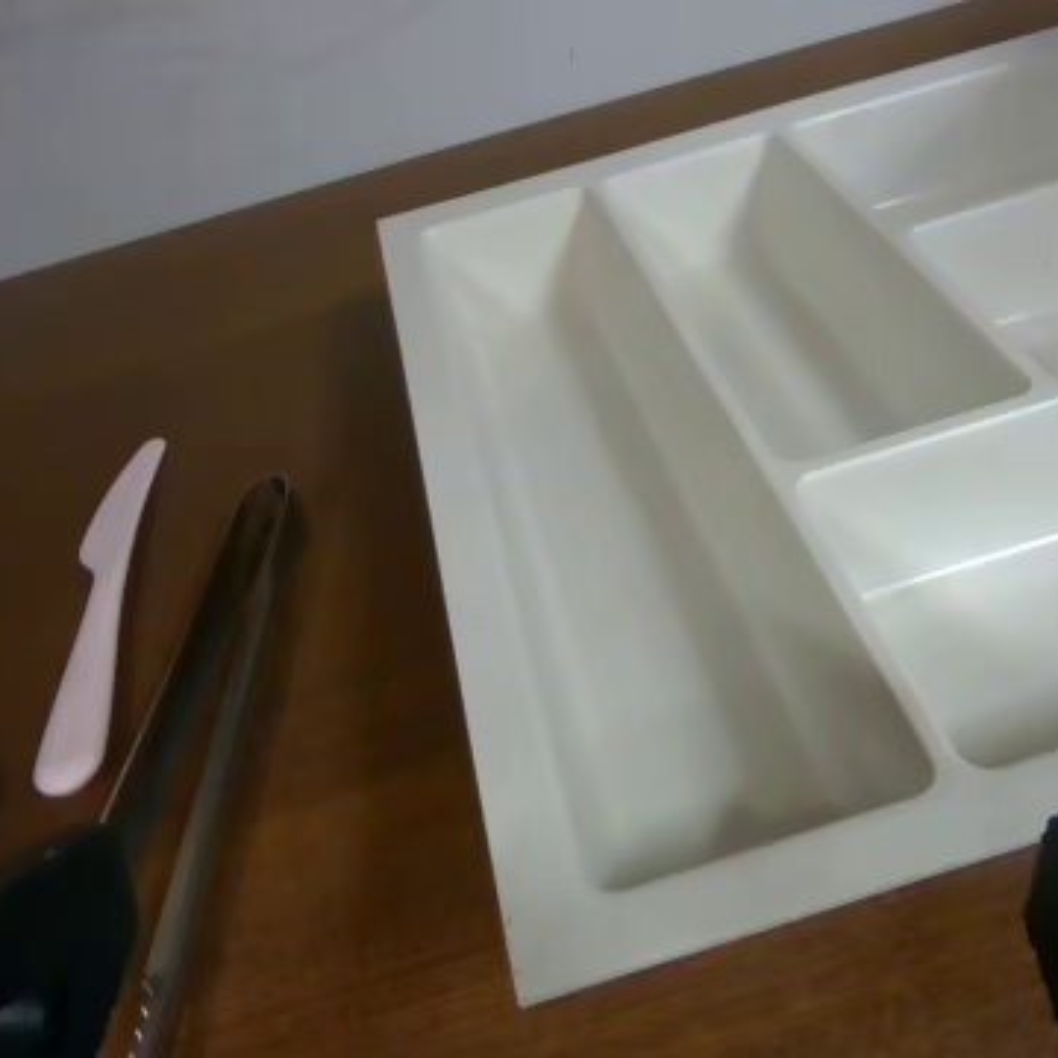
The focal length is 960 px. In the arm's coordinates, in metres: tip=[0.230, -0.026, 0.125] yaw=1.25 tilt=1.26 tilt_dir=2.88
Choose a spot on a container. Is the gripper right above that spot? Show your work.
Container: pixel (615, 733)
Where the gripper would land: below the image
Offset right in the image ~ -0.016 m
Offset up in the image ~ 0.104 m
Image right, in the arm's axes = (cos(yaw), sin(yaw)) = (cos(1.25), sin(1.25)) = (0.315, 0.949)
Image up, in the arm's axes = (-sin(yaw), cos(yaw)) = (-0.949, 0.315)
Move = offset right * image right + offset up * image up = -0.016 * (0.315, 0.949) + 0.104 * (-0.949, 0.315) = (-0.104, 0.018) m
New position = tip + move = (0.230, -0.026) + (-0.104, 0.018) = (0.126, -0.008) m
Distance to move = sqrt((-0.104)**2 + 0.018**2) = 0.106 m
Lined up (within 0.02 m)? 0.106 >= 0.02, so no
